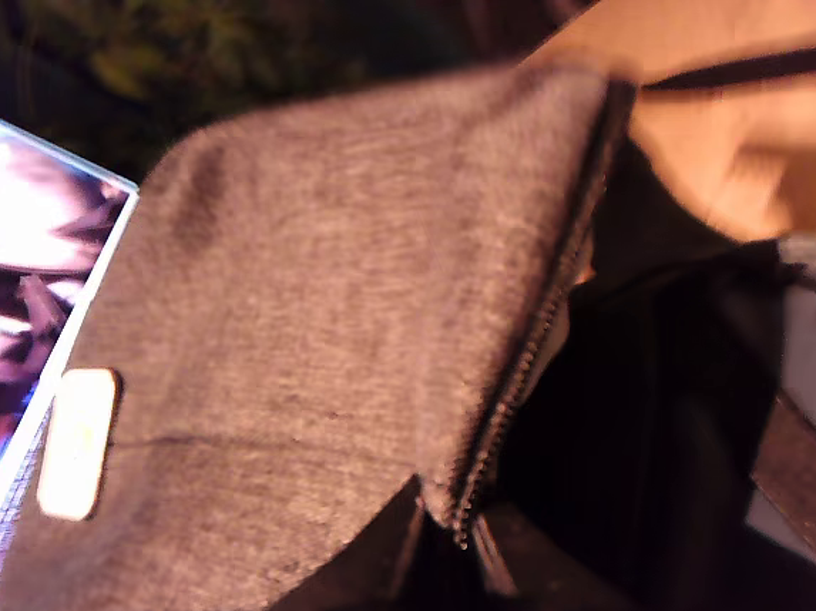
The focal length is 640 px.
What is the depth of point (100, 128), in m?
0.545
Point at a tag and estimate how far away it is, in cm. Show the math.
Pixel: (84, 399)
Endpoints: (62, 517), (91, 369)
Apparent size = sqrt((91 - 62)^2 + (517 - 369)^2) = 151 px
Real size ≈ 5.0 cm
Distance = focal length * real size / apparent size = 640 * 5.0 / 151 = 21.2 cm
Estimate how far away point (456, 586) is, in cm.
10.8
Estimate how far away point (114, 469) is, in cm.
20.7
